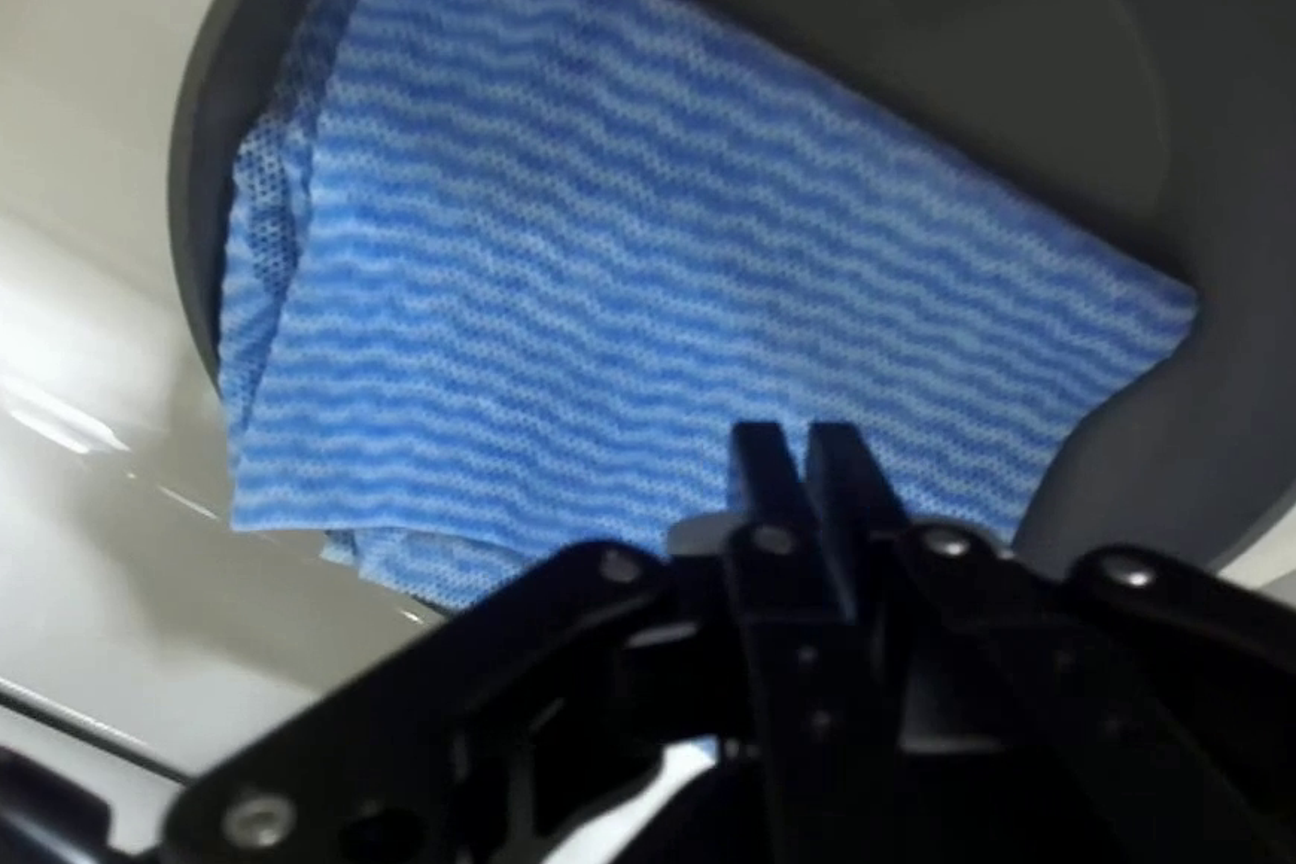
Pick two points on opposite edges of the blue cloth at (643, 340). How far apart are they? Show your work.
Physical size: about 17.8 cm
Edge pixels: (243, 148), (1018, 520)
Size in pixels = sqrt((1018 - 243)^2 + (520 - 148)^2) = 860 px
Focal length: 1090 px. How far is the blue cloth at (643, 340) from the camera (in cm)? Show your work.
Depth = focal length * physical size / size in pixels = 1090 * 17.8 / 860 = 22.6 cm
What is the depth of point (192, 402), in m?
0.311
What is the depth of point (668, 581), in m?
0.121
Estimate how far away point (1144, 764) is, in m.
0.084
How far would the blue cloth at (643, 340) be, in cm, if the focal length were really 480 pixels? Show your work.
Depth = focal length * physical size / size in pixels = 480 * 17.8 / 860 = 9.9 cm
